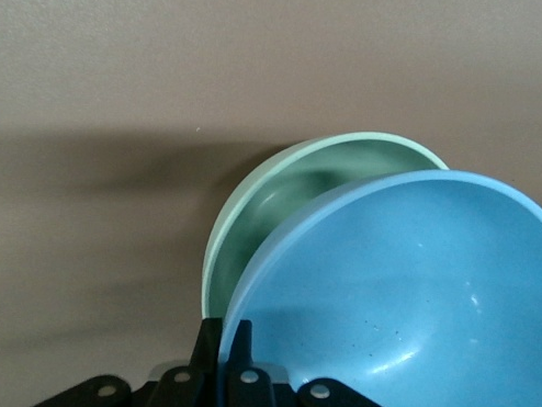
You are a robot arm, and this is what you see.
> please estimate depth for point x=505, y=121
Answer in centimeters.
26.9
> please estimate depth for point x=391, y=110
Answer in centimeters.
23.6
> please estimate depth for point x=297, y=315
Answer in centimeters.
17.5
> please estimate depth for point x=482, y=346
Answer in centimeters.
16.9
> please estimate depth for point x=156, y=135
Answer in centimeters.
19.5
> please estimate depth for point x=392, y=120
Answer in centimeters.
23.9
